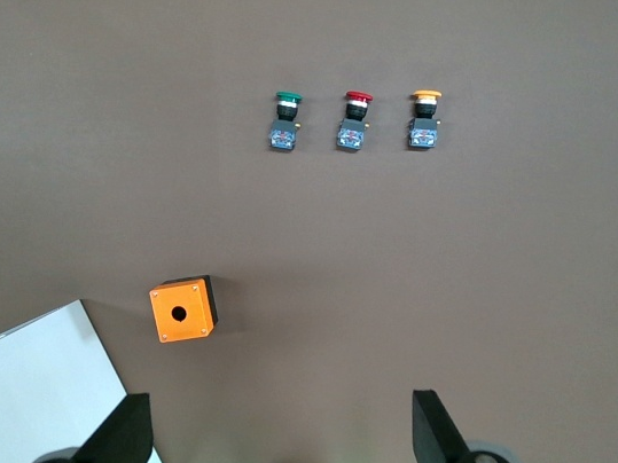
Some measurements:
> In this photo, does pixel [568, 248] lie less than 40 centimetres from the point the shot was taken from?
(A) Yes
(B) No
B
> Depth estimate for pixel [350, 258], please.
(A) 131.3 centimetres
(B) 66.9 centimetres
B
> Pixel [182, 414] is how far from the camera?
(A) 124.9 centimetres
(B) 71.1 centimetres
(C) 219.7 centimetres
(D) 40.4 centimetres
B
